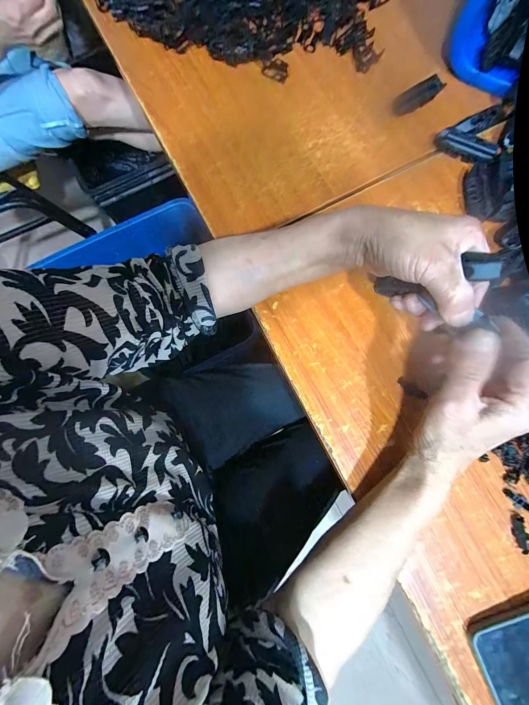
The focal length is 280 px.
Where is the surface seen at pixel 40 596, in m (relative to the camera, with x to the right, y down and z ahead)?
(-0.111, 0.121, 0.140)

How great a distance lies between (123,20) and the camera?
41.3cm

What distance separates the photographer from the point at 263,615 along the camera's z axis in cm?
25.8

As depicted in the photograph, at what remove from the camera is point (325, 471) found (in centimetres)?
37.1

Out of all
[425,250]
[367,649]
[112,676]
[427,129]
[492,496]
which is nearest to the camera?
[112,676]

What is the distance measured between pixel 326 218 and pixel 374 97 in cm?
28.4

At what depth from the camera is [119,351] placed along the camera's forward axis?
0.267 metres

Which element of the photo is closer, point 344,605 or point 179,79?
point 344,605

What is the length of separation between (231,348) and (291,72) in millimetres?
465

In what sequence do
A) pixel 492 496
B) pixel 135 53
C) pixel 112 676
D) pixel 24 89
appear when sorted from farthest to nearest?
pixel 24 89
pixel 135 53
pixel 492 496
pixel 112 676

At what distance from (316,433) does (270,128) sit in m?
0.402

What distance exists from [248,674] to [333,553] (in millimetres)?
106

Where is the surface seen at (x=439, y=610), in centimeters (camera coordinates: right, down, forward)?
(17.3, 25.5, 27.8)

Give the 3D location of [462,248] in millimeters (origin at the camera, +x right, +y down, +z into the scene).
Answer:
(157, -82, 223)

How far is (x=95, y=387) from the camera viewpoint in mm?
247

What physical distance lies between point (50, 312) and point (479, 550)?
44.3cm

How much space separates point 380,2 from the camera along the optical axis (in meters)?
0.422

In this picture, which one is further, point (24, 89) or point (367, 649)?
point (367, 649)

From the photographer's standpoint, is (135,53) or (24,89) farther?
(24,89)

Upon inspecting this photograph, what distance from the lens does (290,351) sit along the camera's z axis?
0.322 m

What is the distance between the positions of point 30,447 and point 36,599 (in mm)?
83

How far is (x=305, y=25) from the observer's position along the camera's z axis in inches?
16.39

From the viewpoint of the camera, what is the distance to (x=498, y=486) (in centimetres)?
29.7
